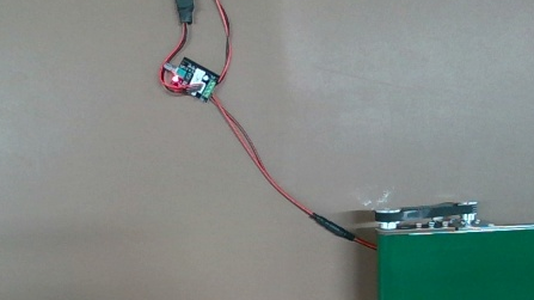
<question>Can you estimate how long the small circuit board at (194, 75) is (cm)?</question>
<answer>Estimated 4.9 centimeters.</answer>
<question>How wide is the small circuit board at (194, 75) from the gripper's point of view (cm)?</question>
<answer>I'd put it at 3.4 centimeters.</answer>
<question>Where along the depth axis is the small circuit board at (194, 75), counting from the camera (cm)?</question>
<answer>54.4 centimeters, roughly.</answer>
